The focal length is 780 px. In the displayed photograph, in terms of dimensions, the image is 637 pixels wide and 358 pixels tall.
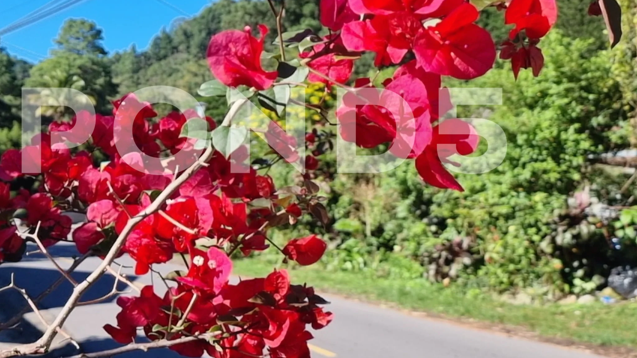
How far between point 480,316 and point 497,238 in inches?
69.8

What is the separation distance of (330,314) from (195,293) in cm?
24

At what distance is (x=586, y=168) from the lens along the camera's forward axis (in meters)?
9.67

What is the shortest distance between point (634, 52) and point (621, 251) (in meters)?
2.28

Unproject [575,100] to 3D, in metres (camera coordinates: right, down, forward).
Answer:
(3.11, -0.96, 9.71)

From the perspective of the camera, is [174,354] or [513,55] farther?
[174,354]

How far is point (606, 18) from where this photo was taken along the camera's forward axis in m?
0.91

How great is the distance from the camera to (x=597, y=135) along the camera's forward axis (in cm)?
978

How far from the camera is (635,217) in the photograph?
30.1ft

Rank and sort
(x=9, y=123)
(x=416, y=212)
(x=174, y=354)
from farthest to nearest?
(x=9, y=123)
(x=416, y=212)
(x=174, y=354)

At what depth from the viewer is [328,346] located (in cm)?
668

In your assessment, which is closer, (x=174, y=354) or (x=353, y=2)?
(x=353, y=2)

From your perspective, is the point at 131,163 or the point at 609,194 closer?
the point at 131,163

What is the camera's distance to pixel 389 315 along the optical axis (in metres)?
8.40

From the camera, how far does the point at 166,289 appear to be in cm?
127

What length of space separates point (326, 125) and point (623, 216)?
8661 millimetres

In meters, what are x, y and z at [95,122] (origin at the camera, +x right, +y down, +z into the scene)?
(-0.39, -0.10, 1.35)

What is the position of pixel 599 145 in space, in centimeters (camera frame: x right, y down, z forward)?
(335, -41, 963)

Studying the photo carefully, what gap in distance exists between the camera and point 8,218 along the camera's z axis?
126 cm

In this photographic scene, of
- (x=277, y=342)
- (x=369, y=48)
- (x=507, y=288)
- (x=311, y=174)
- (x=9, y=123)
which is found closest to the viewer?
(x=369, y=48)

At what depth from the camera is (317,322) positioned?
1.16 m

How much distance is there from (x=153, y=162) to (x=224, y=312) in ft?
0.87

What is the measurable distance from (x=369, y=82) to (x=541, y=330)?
22.5 ft
